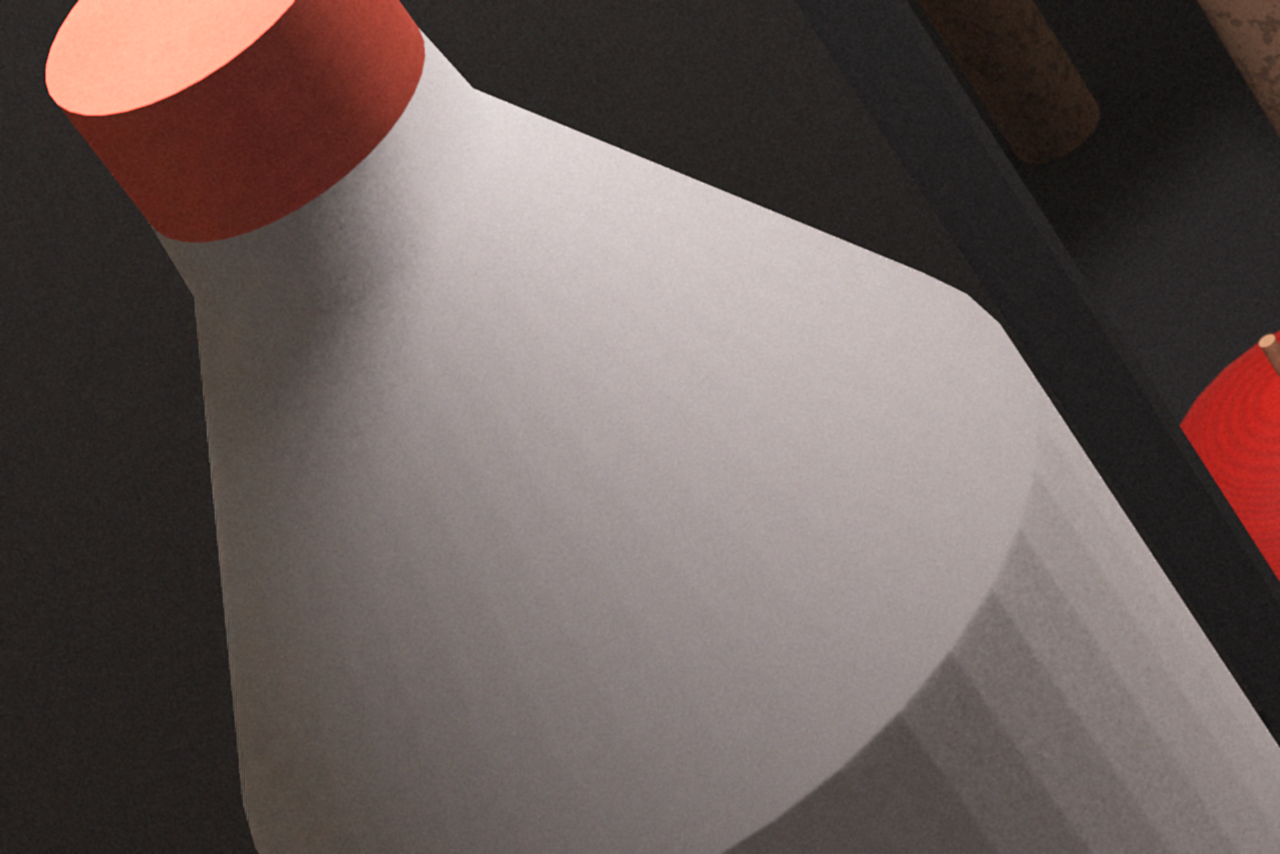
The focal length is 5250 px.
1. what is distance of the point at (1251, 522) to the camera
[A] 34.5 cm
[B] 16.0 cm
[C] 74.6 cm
C
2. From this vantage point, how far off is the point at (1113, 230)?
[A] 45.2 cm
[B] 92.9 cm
B
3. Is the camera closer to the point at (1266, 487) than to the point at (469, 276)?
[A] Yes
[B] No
B
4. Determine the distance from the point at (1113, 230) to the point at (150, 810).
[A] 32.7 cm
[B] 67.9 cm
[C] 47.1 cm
A
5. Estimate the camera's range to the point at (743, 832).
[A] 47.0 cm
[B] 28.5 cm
A
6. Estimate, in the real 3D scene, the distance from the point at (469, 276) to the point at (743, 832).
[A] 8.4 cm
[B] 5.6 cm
B
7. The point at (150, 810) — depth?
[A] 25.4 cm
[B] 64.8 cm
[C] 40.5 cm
B
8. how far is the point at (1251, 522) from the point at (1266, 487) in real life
0.5 cm.
